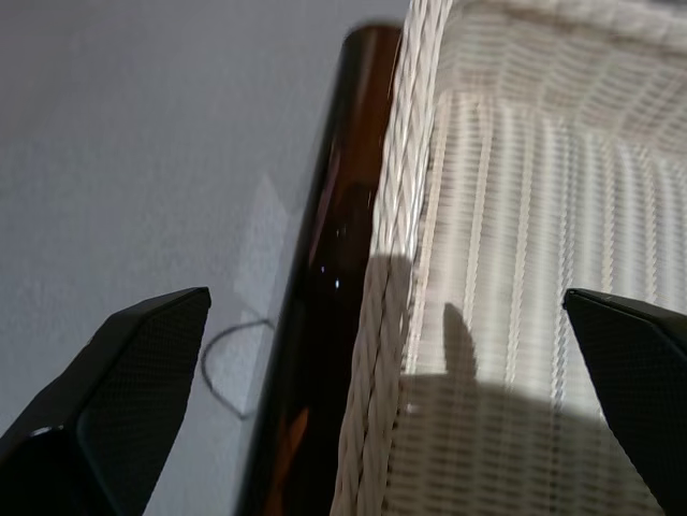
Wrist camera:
Q1. Pick the farther one: the surface at [341, 33] or the surface at [347, 485].
A1. surface at [341, 33]

Q2. How far away does the surface at [76, 37] sit from the point where this was shot, in centimeters?
A2. 59

Q3. Checking: how far is the surface at [656, 183] from my camera right now, in centimeters?
A3. 21

Q4. Quick one: depth of the surface at [120, 449], in centimeters?
A4. 7

